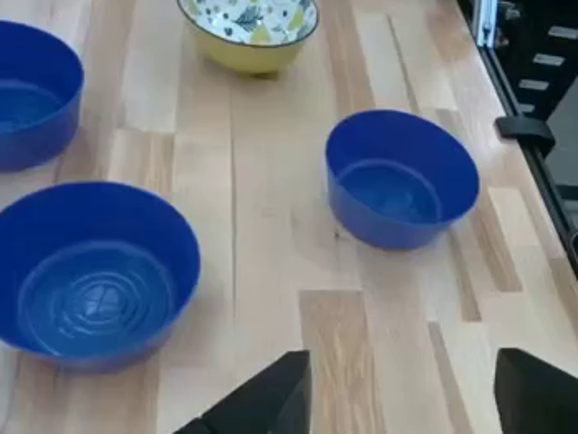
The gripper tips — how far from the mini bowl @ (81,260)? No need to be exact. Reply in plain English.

Straight-line range from the fingertips to the mini bowl @ (81,260): 30 cm.

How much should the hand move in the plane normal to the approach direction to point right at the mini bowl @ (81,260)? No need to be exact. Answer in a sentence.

Aligning the claw with the mini bowl @ (81,260) in the tool frame takes 19 cm left and 5 cm down.

